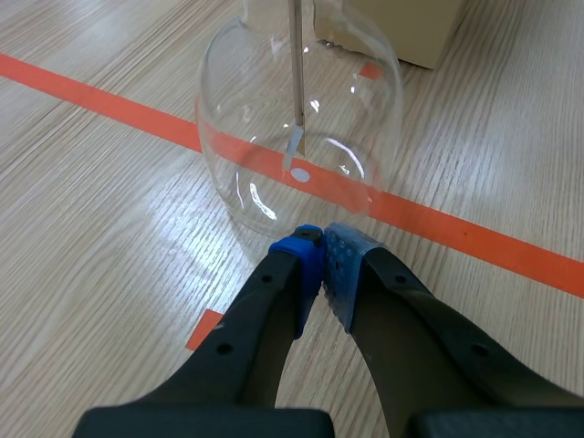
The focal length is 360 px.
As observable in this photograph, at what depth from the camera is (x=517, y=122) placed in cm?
23.1

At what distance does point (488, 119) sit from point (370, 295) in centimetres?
18.4

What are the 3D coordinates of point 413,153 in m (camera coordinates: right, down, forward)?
(0.073, -0.044, 0.219)

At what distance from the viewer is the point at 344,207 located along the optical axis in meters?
0.20

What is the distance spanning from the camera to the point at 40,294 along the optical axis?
0.580 feet

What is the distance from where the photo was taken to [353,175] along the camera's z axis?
21.0 cm

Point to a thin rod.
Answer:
(297, 81)

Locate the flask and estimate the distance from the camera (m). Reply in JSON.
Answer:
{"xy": [300, 137], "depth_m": 0.227}

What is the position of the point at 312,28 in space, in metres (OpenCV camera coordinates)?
(0.015, -0.160, 0.289)

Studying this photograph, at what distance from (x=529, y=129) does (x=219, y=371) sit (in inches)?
9.68

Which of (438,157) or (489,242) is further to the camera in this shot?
(438,157)

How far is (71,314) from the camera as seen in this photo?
0.17m

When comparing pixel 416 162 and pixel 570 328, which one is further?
pixel 416 162

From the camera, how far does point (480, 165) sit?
8.40 inches

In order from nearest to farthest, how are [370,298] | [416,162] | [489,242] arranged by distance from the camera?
[370,298]
[489,242]
[416,162]

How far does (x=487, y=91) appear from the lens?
24.7cm

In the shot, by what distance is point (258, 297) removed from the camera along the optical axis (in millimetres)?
95

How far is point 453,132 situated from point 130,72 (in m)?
0.23

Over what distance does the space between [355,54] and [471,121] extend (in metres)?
0.10
